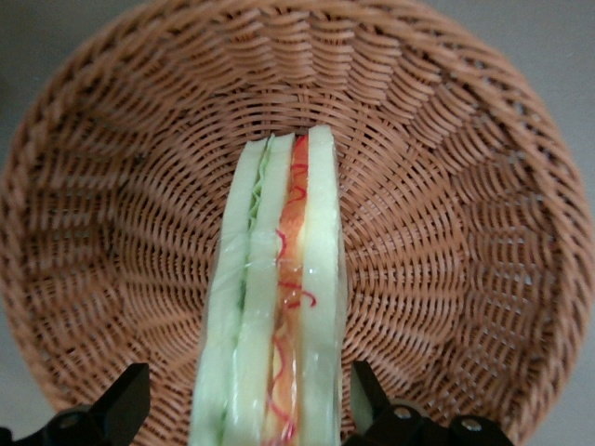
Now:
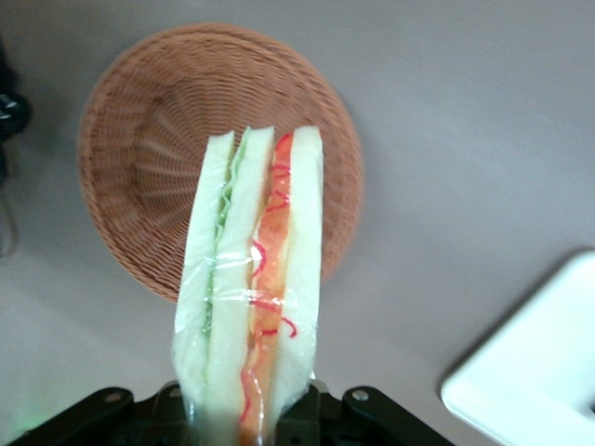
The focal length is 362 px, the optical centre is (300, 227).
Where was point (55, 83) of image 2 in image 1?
out of view
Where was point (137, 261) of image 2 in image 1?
hidden
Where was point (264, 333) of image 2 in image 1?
moved
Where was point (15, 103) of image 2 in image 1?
out of view
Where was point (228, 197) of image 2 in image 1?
moved
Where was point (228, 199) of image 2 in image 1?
moved
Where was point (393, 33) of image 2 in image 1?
out of view
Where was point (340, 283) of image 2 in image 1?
out of view
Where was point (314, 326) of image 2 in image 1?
moved
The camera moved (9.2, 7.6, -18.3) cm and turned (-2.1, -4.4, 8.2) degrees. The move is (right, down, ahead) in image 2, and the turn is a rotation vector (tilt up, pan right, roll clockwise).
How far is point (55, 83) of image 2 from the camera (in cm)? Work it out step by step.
Same point in image 1: out of view, so can't triangulate
Depth: about 40.4 cm
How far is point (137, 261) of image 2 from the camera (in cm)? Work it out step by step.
Same point in image 1: hidden, so can't triangulate
Depth: about 40.8 cm
